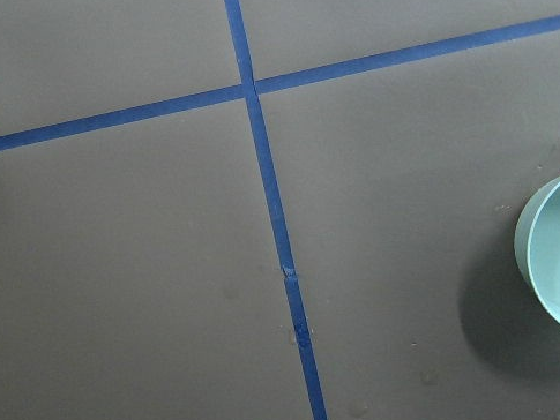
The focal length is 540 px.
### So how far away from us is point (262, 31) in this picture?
Roughly 37.5 cm

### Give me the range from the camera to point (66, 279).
Roughly 38.4 cm

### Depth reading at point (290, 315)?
Roughly 38.9 cm

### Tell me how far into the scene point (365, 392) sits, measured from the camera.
Roughly 39.3 cm

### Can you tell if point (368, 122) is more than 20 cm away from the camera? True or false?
True

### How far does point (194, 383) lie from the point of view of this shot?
Roughly 39.0 cm

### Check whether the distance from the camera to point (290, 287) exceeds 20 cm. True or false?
True

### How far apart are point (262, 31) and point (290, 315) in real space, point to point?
Roughly 20.3 cm

